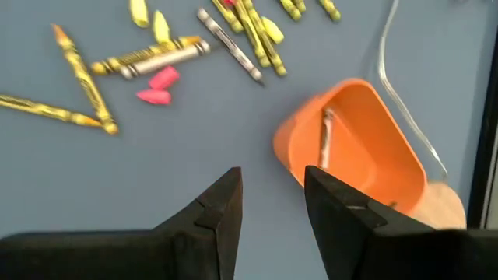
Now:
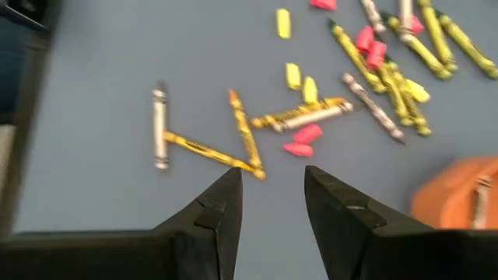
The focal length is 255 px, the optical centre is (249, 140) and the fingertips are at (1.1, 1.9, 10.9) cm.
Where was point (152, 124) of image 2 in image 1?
out of view
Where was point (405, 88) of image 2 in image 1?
[261, 27]
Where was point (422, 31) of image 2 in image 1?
out of view
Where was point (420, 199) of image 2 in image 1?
[279, 138]
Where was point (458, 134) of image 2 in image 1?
[310, 74]
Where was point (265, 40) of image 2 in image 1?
out of view
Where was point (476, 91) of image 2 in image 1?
[323, 32]
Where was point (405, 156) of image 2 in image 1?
[265, 97]
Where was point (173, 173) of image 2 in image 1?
out of view
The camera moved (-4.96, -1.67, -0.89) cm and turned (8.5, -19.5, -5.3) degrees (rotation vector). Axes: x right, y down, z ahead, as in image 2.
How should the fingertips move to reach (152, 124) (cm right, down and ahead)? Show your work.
Same point in image 1: out of view, so can't triangulate
Depth ≈ 25.6 cm
Right of the camera = (x − centre x) × depth ÷ focal length = (152 − 249) × 25.6 ÷ 255 = -9.7 cm
Down from the camera = (y − centre y) × depth ÷ focal length = (124 − 140) × 25.6 ÷ 255 = -1.6 cm
From the fingertips = (right, down, depth) − fingertips = (-9.7, -1.6, 25.6) − (1.1, 1.9, 10.9) = (-10.8, -3.5, 14.7) cm
Would closing now pinch that exact spot? no
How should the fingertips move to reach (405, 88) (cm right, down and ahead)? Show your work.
Same point in image 1: (261, 27)
Lens distortion: small
With the camera's turn undone = (261, 27) rotated by (-8.5, 19.5, 5.3) degrees = (359, 68)
Parallax in x = 359 − 405 = -46 px
Pixels from centre = 359 − 249 = 110 px
Depth = (focal length × move right − pixels from centre × move ahead) ÷ parallax = (255 × (-4.96) − 110 × (-0.89)) ÷ (-46) = (-1264.8 − (-97.9)) ÷ (-46) = -1166.9 ÷ (-46) = 25.4 cm
Right of the camera = (x − centre x) × depth ÷ focal length = (405 − 249) × 25.4 ÷ 255 = 15.5 cm
Down from the camera = (y − centre y) × depth ÷ focal length = (88 − 140) × 25.4 ÷ 255 = -5.2 cm
From the fingertips = (right, down, depth) − fingertips = (15.5, -5.2, 25.4) − (1.1, 1.9, 10.9) = (14.4, -7.1, 14.5) cm
Would closing now pinch that exact spot? no
